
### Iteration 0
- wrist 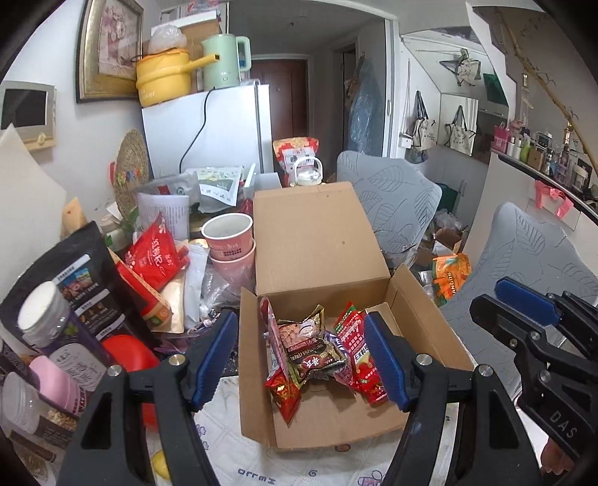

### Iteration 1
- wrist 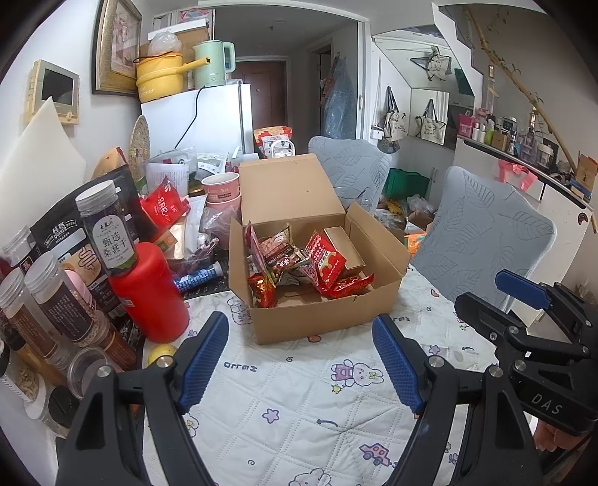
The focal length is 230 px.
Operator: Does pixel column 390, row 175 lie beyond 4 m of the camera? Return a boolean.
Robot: false
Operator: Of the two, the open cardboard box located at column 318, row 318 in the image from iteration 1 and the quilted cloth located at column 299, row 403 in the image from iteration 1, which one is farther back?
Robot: the open cardboard box
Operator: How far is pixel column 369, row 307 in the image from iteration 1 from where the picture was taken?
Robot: approx. 0.332 m
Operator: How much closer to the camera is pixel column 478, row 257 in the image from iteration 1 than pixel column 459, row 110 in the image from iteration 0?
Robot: 0.985 m
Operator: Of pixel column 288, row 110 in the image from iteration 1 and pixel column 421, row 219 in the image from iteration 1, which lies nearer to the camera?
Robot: pixel column 421, row 219 in the image from iteration 1
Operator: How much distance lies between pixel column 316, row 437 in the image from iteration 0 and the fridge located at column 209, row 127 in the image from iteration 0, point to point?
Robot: approx. 0.939 m
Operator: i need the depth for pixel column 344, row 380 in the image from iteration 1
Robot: approx. 0.279 m
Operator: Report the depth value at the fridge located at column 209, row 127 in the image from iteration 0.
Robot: approx. 0.722 m
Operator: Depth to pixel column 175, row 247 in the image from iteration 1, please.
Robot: approx. 0.432 m
